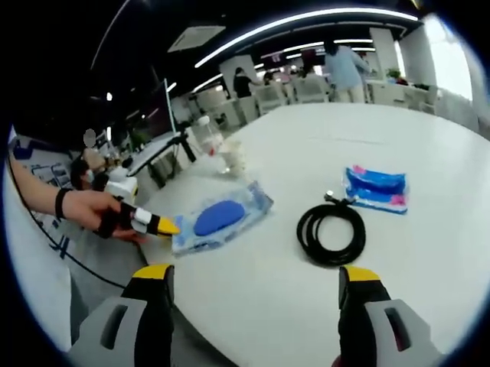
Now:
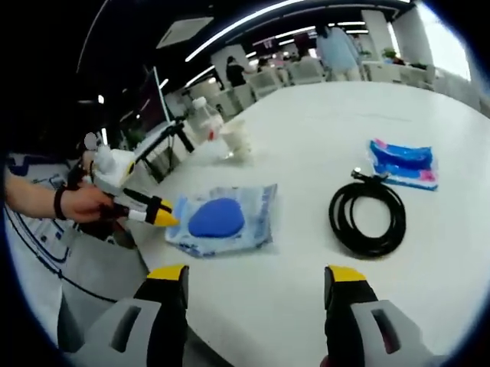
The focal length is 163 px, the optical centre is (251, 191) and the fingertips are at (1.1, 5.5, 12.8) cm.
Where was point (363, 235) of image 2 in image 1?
[324, 249]
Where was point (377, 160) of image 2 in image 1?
[351, 185]
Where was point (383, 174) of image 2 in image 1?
[352, 198]
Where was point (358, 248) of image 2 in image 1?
[320, 258]
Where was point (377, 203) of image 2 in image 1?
[343, 222]
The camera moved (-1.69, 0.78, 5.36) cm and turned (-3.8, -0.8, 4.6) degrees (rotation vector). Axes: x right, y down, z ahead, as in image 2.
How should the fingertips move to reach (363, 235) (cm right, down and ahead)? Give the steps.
In image 1: (324, 249)
Lens distortion: too large to triangulate
Depth ≈ 14.1 cm
Right of the camera ≈ 12.0 cm
Down from the camera ≈ 4.8 cm
From the fingertips = (right, down, depth) - fingertips = (12.0, 4.8, 14.1) - (1.1, 5.5, 12.8) = (10.9, -0.7, 1.3) cm
Between the fingers? no
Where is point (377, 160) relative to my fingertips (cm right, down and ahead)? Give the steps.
In image 1: (351, 185)
Lens distortion: too large to triangulate
Depth ≈ 19.7 cm
Right of the camera ≈ 19.9 cm
Down from the camera ≈ -4.8 cm
From the fingertips = (right, down, depth) - fingertips = (19.9, -4.8, 19.7) - (1.1, 5.5, 12.8) = (18.8, -10.3, 6.9) cm
Between the fingers? no
